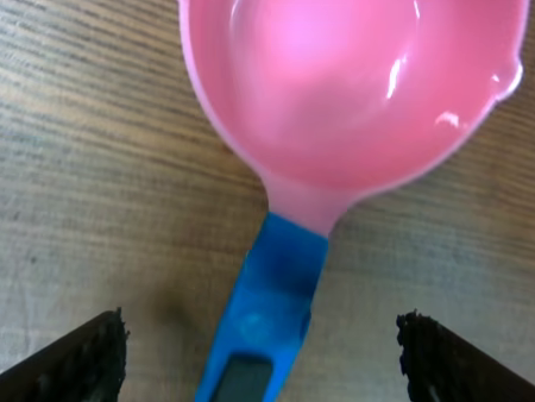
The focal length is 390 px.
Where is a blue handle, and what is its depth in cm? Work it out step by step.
Location: (262, 332)
Edges: (226, 308), (304, 339)
Size in the image = sqrt((304 - 226)**2 + (339 - 308)**2) = 84 px
Real size ~ 2.4 cm
Depth = focal length * real size / size in the image = 390 * 2.4 / 84 = 11.1 cm
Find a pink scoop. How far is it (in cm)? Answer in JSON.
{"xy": [351, 74], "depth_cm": 11.3}
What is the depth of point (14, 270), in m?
0.106
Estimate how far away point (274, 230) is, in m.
0.092
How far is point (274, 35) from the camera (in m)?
0.107
